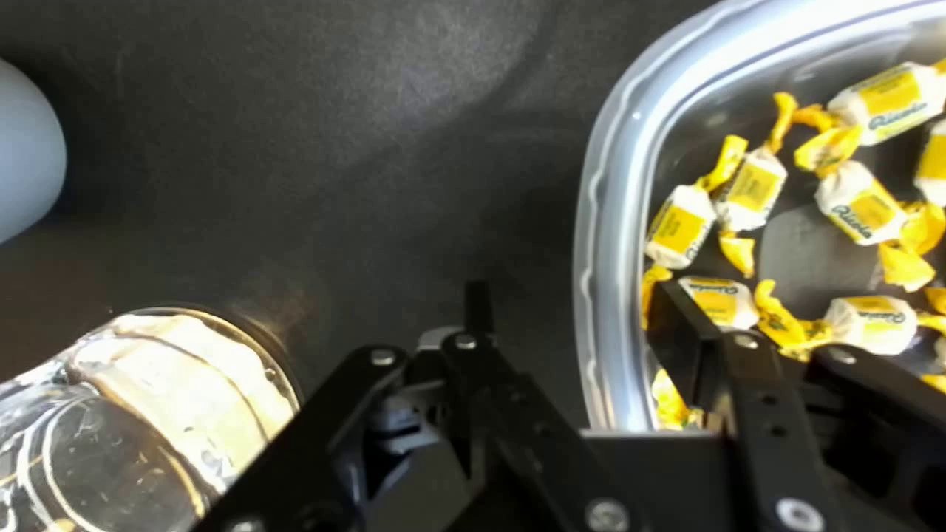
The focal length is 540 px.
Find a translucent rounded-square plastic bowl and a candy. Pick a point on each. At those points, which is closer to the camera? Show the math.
Translucent rounded-square plastic bowl: pixel (691, 91), depth: about 12.2 cm
Candy: pixel (720, 296), depth: about 17.2 cm
Depths: 12.2 < 17.2
Answer: translucent rounded-square plastic bowl
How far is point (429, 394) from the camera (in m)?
0.117
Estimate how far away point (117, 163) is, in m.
0.190
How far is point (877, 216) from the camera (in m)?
0.155
